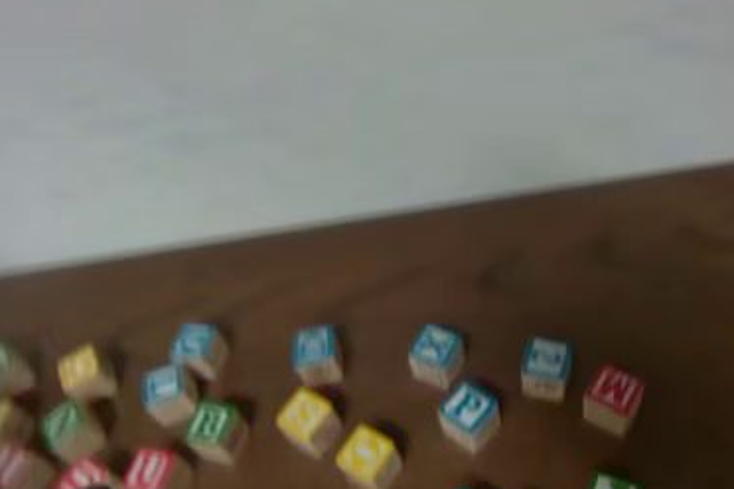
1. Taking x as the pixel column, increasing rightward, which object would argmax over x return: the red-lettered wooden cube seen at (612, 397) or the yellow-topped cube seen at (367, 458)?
the red-lettered wooden cube
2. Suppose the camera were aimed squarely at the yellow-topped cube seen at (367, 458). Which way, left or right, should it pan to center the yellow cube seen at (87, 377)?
left
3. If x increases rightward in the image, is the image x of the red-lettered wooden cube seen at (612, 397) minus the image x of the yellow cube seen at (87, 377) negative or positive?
positive
